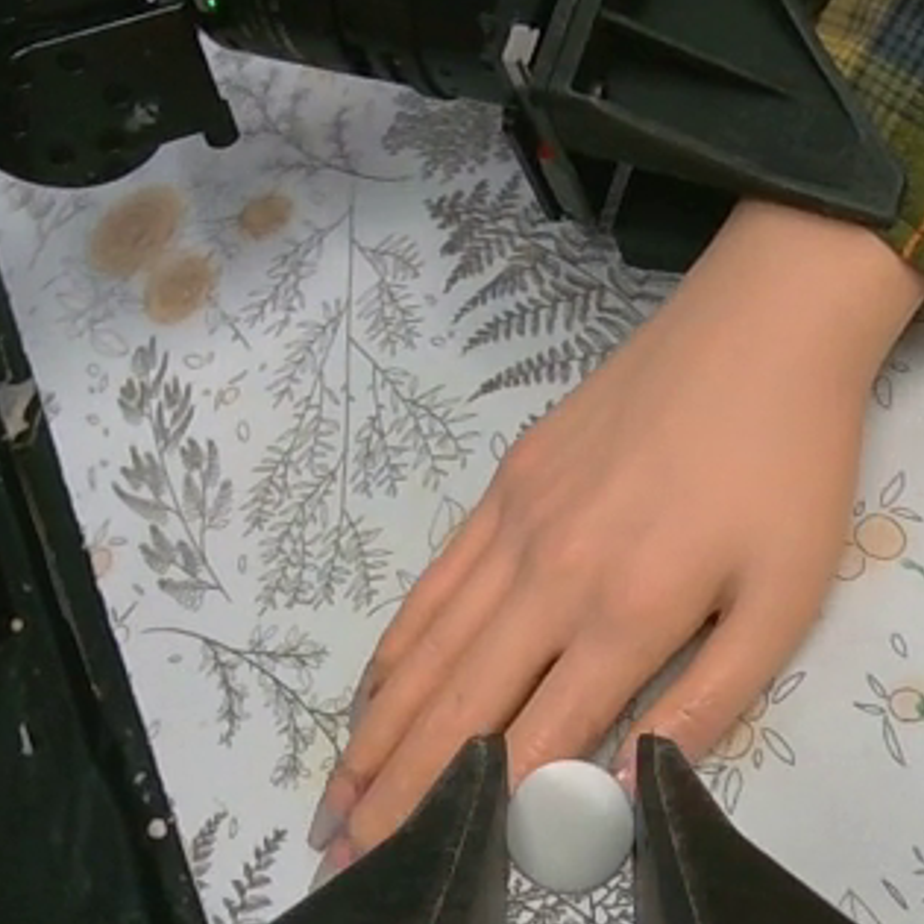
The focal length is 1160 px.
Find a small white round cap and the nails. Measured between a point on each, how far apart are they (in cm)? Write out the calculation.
Small white round cap: pixel (570, 822), depth ≈ 13.3 cm
Nails: pixel (332, 816), depth ≈ 29.1 cm
Offset in the image plane ≈ 6.7 cm
Depth offset = 29.1 − 13.3 = 15.8 cm
Distance = √(offset in the image plane² + depth offset²) = √(6.7² + 15.8²) = 17.2 cm
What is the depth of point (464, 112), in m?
0.384
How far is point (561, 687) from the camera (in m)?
0.261
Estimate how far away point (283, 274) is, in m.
0.381
